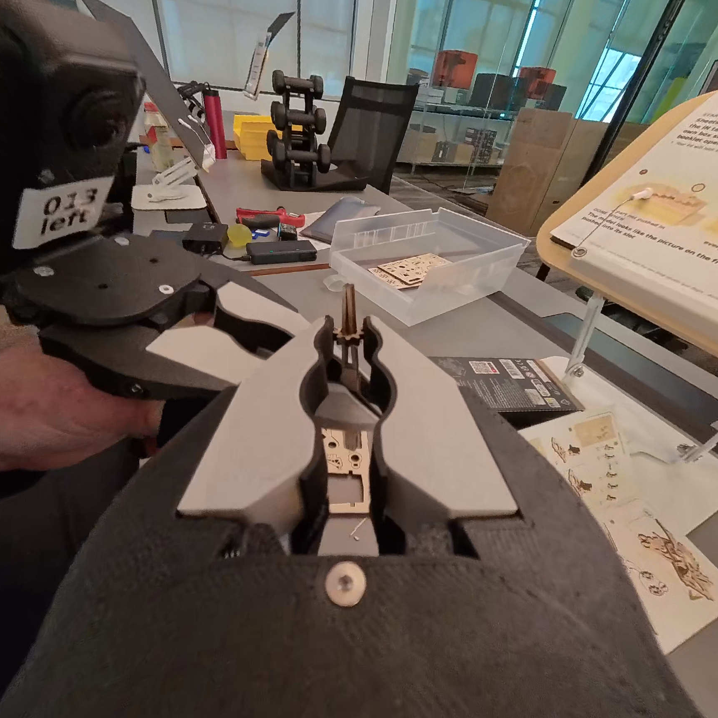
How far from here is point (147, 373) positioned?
11.9 centimetres

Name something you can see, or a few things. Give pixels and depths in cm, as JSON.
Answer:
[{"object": "thin wooden strip", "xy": [348, 303], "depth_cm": 13.9}, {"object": "small toothed gear", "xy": [347, 335], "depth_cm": 14.1}]

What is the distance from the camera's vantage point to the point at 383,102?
4.738 ft

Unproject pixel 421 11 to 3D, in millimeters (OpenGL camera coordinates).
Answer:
(753, 4269, -4050)

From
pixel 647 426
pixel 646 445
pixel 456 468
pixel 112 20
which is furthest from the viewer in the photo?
pixel 112 20

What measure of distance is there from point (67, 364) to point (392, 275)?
22.11 inches

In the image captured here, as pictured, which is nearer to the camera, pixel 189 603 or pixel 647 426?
pixel 189 603

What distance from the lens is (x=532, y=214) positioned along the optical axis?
120.73 inches

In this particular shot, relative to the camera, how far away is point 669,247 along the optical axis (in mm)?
308

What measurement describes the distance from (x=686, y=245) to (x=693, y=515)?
0.809 feet

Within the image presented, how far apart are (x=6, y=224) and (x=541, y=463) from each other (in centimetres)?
18.5

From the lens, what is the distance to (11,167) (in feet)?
0.335

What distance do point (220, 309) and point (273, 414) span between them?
0.304 ft

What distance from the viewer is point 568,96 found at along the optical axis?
4764 millimetres

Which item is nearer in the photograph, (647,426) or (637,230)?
(637,230)

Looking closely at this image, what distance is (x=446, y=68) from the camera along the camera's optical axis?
4.444 m

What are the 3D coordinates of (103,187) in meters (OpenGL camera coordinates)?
(-0.108, 0.072, -0.136)

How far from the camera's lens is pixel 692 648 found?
0.803 feet
